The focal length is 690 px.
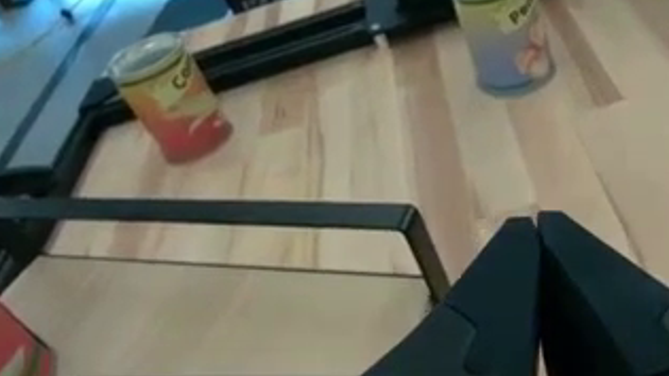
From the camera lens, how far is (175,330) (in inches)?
10.51

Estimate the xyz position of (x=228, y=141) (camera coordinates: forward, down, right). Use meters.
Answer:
(0.658, -0.044, -0.093)

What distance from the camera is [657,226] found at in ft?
1.29

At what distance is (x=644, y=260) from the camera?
1.250 ft

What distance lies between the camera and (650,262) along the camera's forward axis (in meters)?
0.38

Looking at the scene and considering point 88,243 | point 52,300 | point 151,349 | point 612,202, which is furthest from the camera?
point 88,243

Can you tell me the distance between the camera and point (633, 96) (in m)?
0.49

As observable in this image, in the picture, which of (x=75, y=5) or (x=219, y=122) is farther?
(x=75, y=5)

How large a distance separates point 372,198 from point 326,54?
0.25 m

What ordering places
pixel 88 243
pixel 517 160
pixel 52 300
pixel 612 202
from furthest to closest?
1. pixel 88 243
2. pixel 517 160
3. pixel 612 202
4. pixel 52 300

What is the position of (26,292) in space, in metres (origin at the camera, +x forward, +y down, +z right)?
(0.320, 0.042, -0.125)

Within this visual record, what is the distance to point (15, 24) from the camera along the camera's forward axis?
163.63 inches

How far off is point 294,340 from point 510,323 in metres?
0.18

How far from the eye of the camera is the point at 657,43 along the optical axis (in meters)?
0.53

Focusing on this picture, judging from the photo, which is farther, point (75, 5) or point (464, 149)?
point (75, 5)

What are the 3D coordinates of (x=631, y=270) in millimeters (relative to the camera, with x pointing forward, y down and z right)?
(79, 10, 36)

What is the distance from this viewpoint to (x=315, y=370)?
0.23 meters

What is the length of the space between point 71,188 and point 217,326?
18.73 inches

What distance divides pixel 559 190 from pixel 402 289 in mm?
251

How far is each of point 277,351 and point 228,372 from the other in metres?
0.02

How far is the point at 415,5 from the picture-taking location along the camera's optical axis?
679mm

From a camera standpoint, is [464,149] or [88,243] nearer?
[464,149]

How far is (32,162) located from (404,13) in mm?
2434
